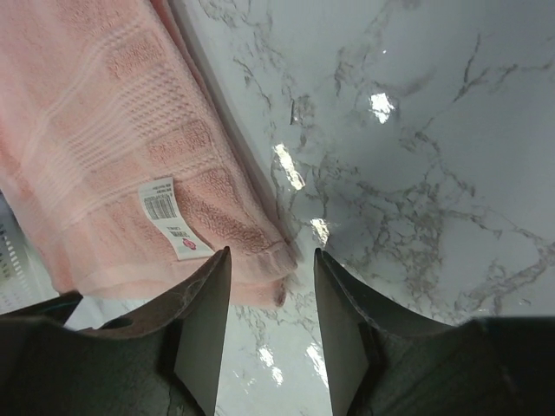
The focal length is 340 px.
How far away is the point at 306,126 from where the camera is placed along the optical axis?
128 millimetres

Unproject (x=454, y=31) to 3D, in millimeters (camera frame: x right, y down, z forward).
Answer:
(48, -47, 89)

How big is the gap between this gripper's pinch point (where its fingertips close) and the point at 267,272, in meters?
0.019

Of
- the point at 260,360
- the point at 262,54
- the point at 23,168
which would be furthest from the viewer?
the point at 23,168

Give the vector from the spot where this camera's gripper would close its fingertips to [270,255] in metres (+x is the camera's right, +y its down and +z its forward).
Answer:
(0.000, 0.001, 0.010)

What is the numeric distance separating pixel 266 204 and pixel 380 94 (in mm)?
73

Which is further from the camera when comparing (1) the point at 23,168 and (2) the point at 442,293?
(1) the point at 23,168

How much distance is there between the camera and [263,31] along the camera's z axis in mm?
121

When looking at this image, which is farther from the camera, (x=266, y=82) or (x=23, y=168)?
(x=23, y=168)

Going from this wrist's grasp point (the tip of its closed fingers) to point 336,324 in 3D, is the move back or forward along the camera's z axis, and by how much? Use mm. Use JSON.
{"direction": "back", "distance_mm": 55}

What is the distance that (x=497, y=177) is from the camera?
0.323 feet

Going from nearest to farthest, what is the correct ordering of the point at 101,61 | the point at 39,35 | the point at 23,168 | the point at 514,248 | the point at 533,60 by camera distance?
the point at 533,60, the point at 514,248, the point at 101,61, the point at 39,35, the point at 23,168

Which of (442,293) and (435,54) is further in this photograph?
(442,293)

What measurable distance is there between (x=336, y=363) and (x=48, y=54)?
0.215 m

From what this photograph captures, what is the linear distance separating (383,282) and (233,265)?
7.3 cm

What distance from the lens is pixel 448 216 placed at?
0.112 metres

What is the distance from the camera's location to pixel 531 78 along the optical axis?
0.277 ft

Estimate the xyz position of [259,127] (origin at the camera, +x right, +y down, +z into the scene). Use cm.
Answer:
(-0.7, -3.4, 14.2)

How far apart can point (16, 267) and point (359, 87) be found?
21.59 inches

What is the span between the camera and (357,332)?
69 millimetres

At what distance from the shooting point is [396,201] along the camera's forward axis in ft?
0.395

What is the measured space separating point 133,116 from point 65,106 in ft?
0.225

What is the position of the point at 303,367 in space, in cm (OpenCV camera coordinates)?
(1.7, 9.5, 20.3)

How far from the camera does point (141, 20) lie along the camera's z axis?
13.8 cm

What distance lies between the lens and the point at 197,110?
0.480ft

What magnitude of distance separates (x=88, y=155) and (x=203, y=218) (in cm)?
10.2

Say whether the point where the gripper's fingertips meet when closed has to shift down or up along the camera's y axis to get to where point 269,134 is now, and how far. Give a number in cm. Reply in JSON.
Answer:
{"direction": "up", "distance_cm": 5.1}
